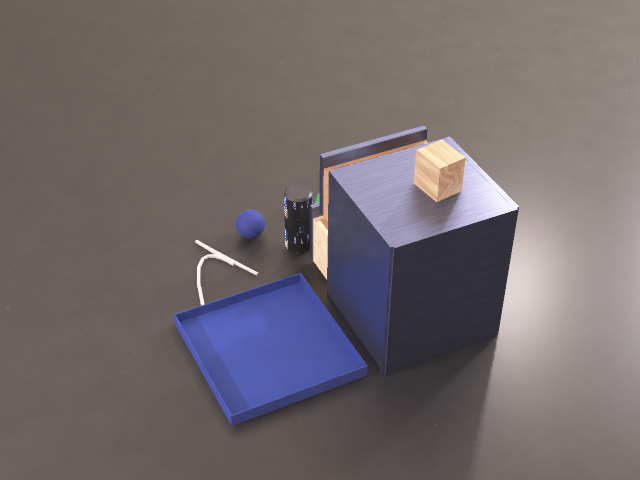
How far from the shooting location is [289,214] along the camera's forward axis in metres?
2.016

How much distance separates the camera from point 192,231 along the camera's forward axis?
2125 millimetres

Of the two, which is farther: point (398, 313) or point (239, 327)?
point (239, 327)

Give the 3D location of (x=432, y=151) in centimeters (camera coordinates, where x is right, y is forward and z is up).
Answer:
(18.0, 172.6, 14.2)

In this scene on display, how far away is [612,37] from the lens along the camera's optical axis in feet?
8.902

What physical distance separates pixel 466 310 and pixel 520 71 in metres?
0.954

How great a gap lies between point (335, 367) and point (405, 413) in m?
0.151

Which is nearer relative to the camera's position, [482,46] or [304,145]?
[304,145]

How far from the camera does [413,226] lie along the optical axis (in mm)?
1688

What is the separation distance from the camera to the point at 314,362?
1.856 metres

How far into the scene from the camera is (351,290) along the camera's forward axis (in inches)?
73.12

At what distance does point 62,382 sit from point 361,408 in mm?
507

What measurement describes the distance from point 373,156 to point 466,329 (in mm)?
342

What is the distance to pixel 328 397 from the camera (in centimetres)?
180.0

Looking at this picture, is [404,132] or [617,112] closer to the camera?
[404,132]

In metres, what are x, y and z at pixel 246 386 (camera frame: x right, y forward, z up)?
(-0.124, 1.814, -0.247)

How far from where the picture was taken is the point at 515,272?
204.0cm
